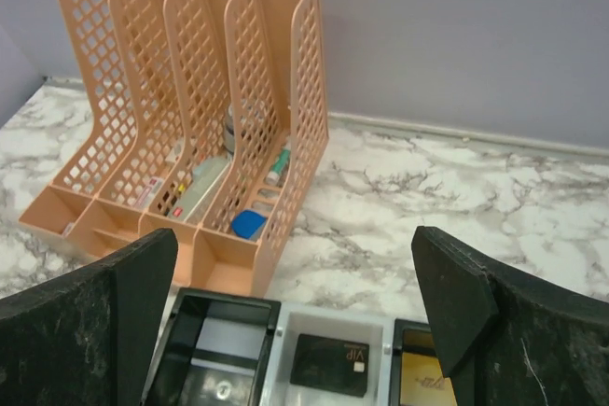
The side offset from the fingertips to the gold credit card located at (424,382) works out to 132 millimetres to the right.
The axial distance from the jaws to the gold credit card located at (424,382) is 35 millimetres.
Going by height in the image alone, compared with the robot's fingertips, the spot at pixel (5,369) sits lower.
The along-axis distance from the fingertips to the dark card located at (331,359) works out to 62 millimetres.
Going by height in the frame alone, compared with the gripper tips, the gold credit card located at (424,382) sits lower.
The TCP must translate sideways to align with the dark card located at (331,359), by 28 millimetres to the right.
